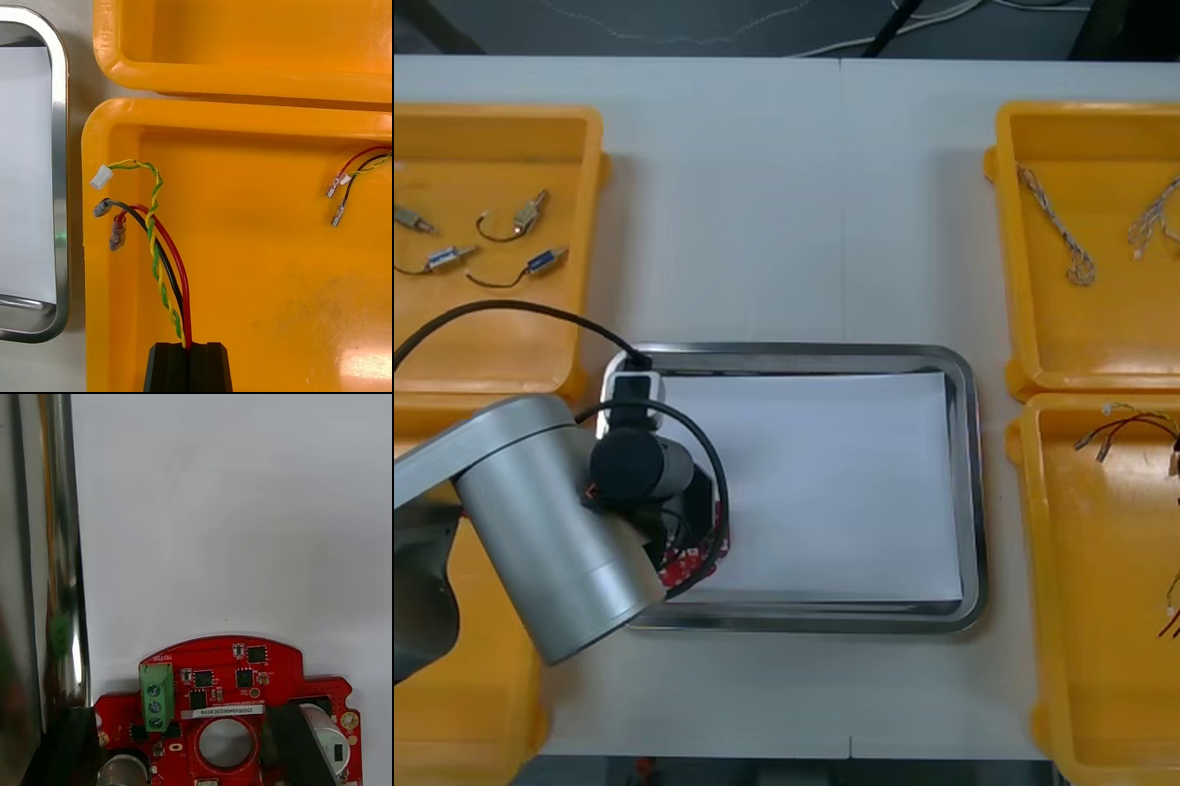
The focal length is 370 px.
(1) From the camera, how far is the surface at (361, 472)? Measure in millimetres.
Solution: 111
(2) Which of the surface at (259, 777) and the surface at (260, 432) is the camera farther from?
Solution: surface at (259, 777)
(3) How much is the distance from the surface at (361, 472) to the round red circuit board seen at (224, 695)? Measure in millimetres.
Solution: 84
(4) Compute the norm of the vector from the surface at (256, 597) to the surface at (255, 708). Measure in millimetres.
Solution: 38
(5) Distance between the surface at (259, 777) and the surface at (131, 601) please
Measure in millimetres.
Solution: 75
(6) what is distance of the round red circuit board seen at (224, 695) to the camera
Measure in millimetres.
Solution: 128
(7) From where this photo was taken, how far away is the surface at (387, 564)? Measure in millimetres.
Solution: 121
